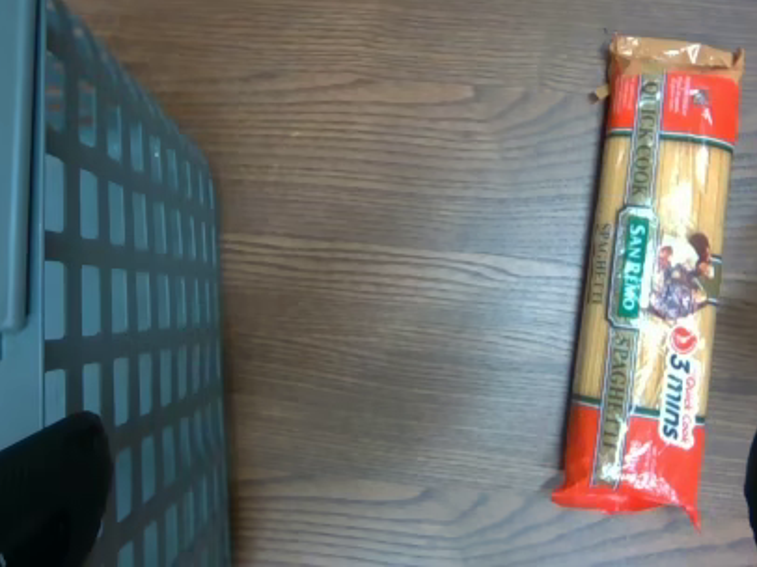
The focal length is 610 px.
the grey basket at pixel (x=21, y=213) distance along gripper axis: 8.0 cm.
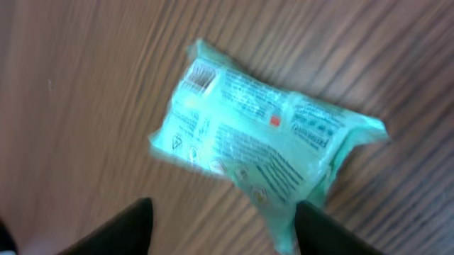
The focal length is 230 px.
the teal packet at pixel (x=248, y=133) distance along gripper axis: 4.8 cm.
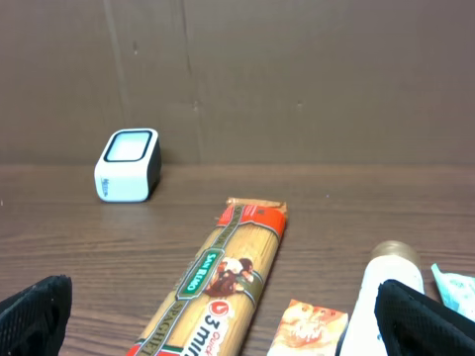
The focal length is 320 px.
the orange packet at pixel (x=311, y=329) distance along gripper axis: 11.2 cm.
